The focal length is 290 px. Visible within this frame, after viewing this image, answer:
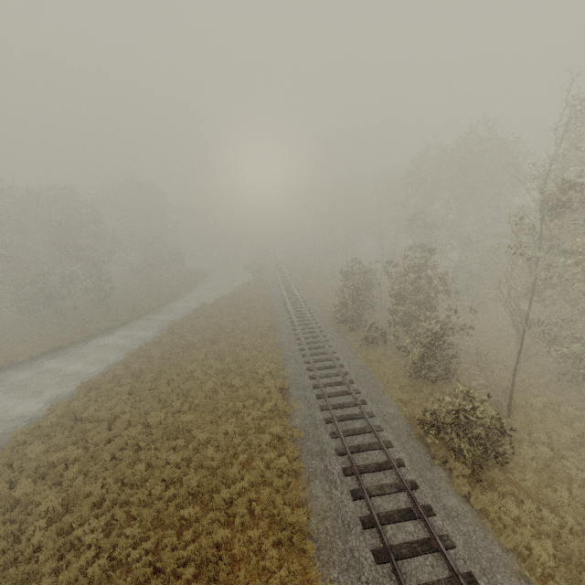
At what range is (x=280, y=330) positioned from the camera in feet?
86.3

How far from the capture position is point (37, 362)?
24141 millimetres

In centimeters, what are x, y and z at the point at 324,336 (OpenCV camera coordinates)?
(258, 362, 2391)

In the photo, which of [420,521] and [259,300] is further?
[259,300]

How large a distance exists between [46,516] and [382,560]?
1222 centimetres

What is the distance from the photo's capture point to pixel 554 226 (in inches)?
457

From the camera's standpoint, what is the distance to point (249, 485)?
469 inches

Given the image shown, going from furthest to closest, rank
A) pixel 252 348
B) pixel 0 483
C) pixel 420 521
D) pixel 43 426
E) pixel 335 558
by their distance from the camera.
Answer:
pixel 252 348
pixel 43 426
pixel 0 483
pixel 420 521
pixel 335 558

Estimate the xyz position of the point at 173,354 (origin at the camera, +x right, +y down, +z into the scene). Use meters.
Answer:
(-9.63, 4.98, 23.62)

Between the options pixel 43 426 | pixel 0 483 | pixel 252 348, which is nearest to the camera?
pixel 0 483

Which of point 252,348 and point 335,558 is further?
point 252,348

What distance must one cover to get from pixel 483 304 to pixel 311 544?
28.3m

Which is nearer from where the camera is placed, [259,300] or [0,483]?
[0,483]

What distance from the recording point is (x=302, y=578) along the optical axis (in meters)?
8.62

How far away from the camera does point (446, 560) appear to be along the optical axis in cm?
838

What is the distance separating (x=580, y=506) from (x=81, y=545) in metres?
17.5

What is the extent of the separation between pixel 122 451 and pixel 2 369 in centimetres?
1817

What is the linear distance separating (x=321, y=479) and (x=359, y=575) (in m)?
3.27

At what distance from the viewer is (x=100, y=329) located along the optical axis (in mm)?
30547

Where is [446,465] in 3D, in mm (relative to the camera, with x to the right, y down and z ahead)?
(6315, 7102, 11992)

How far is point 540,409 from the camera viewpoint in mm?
14781

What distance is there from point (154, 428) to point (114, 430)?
75.7 inches

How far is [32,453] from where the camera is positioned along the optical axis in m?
13.5
